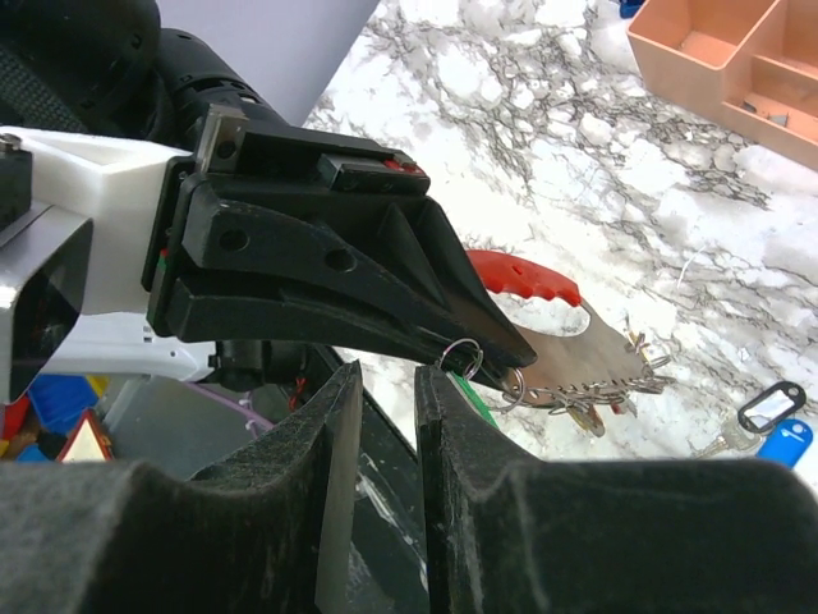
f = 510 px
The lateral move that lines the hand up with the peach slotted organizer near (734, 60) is 23.7 centimeters right.
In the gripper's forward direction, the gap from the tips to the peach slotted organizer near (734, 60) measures 27.1 centimeters.
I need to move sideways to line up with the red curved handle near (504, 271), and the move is 5.4 centimeters right.
